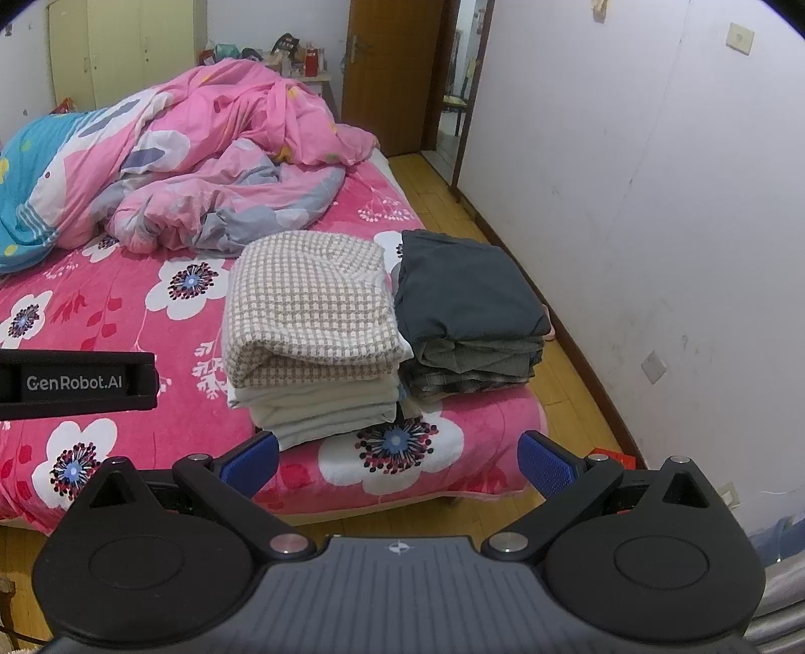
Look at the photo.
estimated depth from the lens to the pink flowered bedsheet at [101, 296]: 28.7 inches
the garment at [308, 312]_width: 8.7 inches
